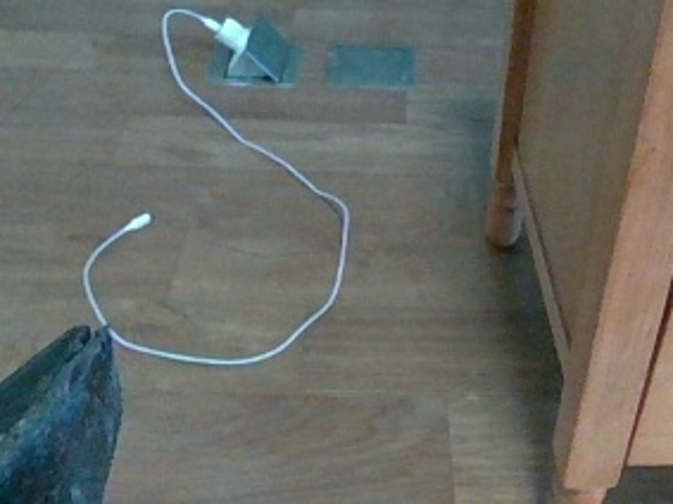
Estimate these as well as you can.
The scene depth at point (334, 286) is 93 centimeters.
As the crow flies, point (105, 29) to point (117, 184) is 41 centimeters.
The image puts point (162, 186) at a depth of 107 centimeters.
